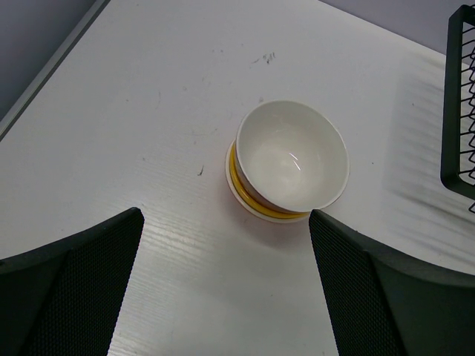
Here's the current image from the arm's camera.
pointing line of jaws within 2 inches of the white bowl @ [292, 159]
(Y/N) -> N
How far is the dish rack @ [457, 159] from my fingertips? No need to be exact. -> 10 inches
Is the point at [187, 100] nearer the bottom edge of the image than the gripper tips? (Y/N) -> N
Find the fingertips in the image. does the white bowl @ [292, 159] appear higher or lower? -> higher
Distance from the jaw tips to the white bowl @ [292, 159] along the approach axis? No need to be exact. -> 6 inches
